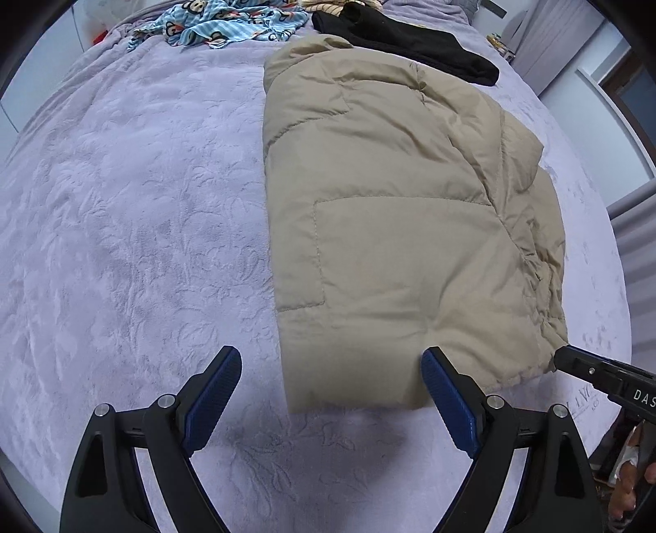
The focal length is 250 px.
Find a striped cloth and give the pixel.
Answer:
(323, 5)

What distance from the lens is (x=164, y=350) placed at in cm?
17.5

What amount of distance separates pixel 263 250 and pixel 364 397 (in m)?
0.15

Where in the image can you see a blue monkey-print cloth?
(213,24)

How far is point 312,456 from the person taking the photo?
0.17 meters

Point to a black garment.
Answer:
(410,37)

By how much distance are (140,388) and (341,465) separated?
7.18 inches

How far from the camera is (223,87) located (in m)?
0.27

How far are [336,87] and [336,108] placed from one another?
29 mm

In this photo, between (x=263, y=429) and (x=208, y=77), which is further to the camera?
(x=208, y=77)

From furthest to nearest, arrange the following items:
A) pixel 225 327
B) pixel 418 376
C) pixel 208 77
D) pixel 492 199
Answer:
pixel 208 77
pixel 225 327
pixel 492 199
pixel 418 376

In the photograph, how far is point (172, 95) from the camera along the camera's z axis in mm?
248

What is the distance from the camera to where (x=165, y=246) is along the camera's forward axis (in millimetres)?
199

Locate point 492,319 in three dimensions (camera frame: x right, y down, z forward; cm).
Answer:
(10.6, 2.5, 14.1)

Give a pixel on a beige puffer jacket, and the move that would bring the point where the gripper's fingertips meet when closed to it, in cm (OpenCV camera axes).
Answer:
[393, 229], offset (3.6, -6.4, 1.0)

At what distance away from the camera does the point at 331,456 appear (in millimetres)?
172

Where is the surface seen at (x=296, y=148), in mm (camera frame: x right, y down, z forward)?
(-23, -89, 153)

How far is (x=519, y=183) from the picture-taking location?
15.7cm

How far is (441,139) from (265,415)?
247 mm

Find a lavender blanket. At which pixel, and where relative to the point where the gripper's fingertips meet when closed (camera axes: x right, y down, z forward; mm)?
(122,229), offset (-212, -87, 61)

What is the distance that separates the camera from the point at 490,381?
13.6cm

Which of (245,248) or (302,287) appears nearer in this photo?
(302,287)
